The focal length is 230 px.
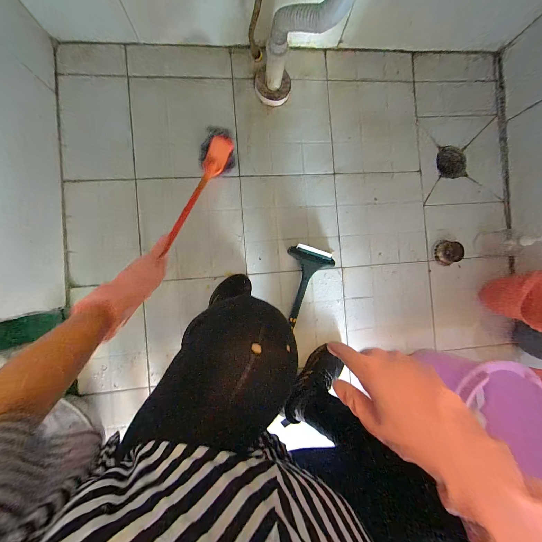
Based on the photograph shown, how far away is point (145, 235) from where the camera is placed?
70.3 cm

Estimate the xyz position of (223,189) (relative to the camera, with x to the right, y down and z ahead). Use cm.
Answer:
(-14.2, -24.0, 68.4)

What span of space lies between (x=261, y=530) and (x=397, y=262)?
30.19 inches

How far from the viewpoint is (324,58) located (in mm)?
761

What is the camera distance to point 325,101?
750 millimetres

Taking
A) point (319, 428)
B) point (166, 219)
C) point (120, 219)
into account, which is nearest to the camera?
point (319, 428)

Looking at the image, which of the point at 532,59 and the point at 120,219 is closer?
the point at 120,219

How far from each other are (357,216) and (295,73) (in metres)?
0.500

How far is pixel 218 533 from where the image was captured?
162 millimetres

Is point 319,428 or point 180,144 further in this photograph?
point 180,144

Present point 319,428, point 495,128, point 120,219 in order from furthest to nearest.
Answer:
point 495,128, point 120,219, point 319,428

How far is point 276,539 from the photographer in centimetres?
17.3

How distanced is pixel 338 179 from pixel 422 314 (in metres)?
0.533

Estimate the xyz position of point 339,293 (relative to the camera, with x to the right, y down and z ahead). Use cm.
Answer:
(21.9, 7.1, 73.9)

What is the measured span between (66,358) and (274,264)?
0.510 m

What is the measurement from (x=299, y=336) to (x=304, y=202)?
1.374ft

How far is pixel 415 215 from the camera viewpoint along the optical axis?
0.780 m

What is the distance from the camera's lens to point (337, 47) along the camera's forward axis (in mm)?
761

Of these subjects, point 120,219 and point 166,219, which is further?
point 166,219

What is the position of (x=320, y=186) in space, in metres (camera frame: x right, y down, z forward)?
(0.159, -0.272, 0.743)

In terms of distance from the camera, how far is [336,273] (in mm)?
733

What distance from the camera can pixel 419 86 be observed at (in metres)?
0.803

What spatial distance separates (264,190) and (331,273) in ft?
1.089
